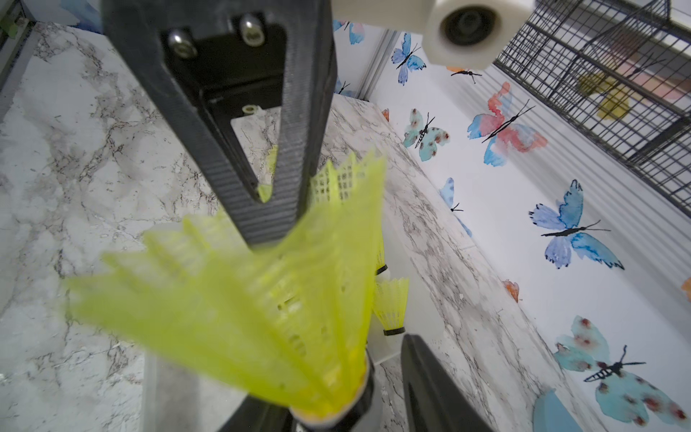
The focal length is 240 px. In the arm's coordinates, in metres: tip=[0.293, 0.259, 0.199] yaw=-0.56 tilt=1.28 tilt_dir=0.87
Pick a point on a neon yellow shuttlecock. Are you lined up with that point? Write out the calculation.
Neon yellow shuttlecock: at (392, 290)
Spot straight below the gripper: (256, 419)
Offset right in the picture ≈ 0.120 m
Offset up in the picture ≈ 0.117 m
Picture right, in the arm's axes = (cos(yaw), sin(yaw)) = (cos(-0.56), sin(-0.56)) = (0.847, -0.531)
Picture up, in the arm's axes = (-sin(yaw), cos(yaw)) = (0.531, 0.847)
Move = offset right × picture right + offset up × picture up = 0.120 × (0.847, -0.531) + 0.117 × (0.531, 0.847) = (0.164, 0.035) m
Goal = tip + move = (0.293, 0.259) + (0.164, 0.035) = (0.457, 0.294) m
Length of the move = √(0.164² + 0.035²) = 0.168 m
Lined up (within 0.02 m)? 0.168 ≥ 0.02, so no
